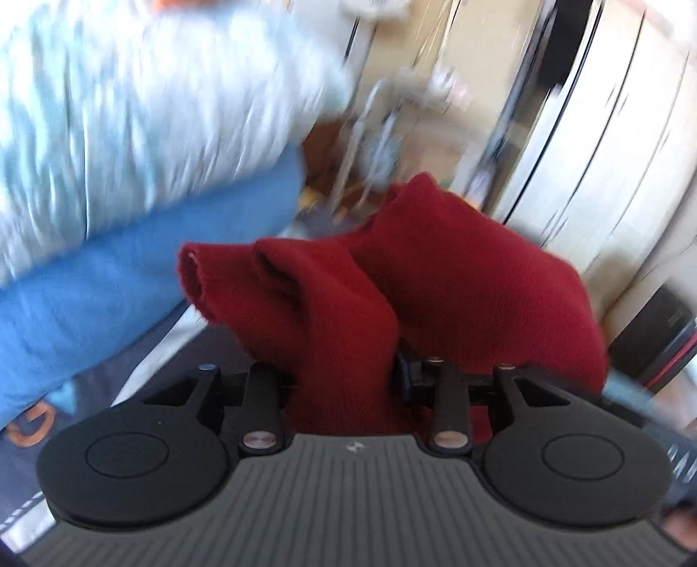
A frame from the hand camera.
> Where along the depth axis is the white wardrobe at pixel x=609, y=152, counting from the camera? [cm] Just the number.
120.5
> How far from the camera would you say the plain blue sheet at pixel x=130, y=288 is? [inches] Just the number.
7.9
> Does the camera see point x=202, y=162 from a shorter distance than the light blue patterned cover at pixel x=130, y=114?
no
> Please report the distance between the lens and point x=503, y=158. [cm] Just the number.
150.1
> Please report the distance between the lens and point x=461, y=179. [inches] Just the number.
64.7
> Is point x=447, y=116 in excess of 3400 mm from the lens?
no
